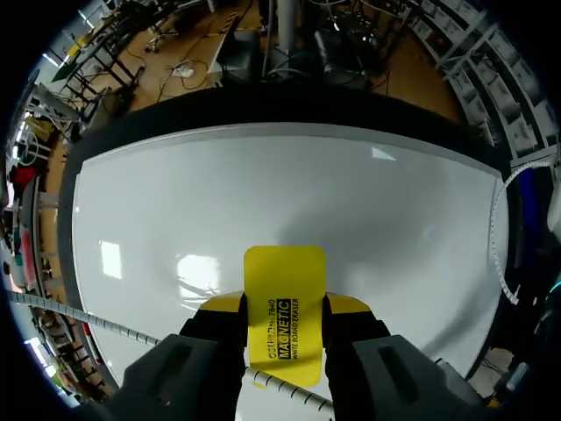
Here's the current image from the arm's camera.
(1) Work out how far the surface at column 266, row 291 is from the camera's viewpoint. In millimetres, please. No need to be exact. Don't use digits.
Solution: ninety-four millimetres
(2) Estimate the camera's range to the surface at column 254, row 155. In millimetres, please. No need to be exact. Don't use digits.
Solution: one hundred seventy-two millimetres
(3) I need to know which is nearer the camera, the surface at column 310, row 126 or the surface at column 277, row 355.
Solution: the surface at column 277, row 355
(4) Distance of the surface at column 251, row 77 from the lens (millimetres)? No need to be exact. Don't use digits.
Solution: seven hundred twelve millimetres
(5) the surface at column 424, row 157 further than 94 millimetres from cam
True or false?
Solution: true
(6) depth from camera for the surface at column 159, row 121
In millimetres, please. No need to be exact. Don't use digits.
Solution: one hundred seventy-seven millimetres
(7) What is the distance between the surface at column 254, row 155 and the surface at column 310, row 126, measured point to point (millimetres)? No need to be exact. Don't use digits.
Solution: sixty-five millimetres
